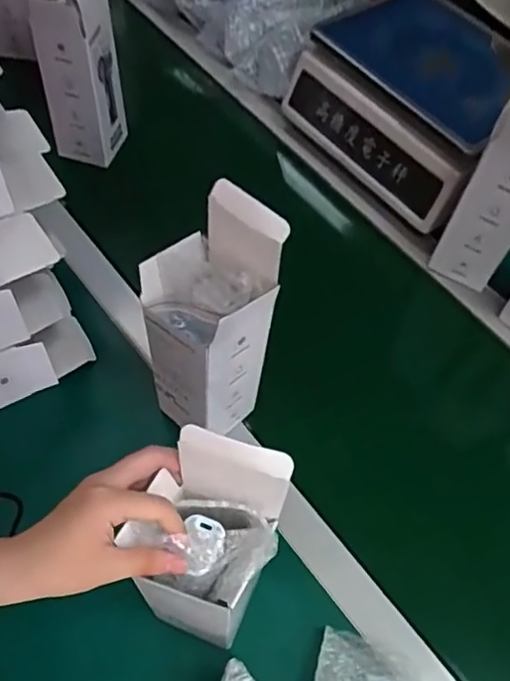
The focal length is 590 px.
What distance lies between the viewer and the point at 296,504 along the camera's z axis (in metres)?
0.548

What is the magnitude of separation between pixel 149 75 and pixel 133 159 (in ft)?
0.641

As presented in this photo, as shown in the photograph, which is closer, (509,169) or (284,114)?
(509,169)

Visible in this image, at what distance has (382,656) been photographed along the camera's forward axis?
45.0 cm

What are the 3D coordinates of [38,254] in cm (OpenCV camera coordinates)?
(-19.0, -7.0, 53.4)

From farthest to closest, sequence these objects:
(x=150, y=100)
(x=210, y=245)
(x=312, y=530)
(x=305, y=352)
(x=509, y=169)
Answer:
(x=150, y=100) > (x=305, y=352) > (x=509, y=169) > (x=312, y=530) > (x=210, y=245)

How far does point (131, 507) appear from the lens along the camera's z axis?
33.8 centimetres

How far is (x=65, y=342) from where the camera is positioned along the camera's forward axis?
2.256ft

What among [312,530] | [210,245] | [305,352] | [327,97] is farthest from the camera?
[305,352]

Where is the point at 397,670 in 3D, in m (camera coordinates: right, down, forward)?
(0.116, 0.267, 0.444)

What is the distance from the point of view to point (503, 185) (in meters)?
0.638

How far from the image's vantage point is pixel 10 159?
59.9 cm

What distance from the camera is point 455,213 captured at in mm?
693

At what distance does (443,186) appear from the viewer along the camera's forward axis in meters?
0.728

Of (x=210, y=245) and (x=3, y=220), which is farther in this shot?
(x=3, y=220)

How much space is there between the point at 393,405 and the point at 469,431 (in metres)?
0.116

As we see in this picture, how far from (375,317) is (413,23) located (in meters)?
0.341

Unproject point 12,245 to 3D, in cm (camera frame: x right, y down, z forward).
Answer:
(-21.4, -7.8, 53.9)

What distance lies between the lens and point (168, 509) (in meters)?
0.353

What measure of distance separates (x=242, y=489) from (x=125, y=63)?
101.3 centimetres

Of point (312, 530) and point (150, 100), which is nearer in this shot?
point (312, 530)

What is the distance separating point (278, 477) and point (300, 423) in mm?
635

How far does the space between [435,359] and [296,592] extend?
1.467ft
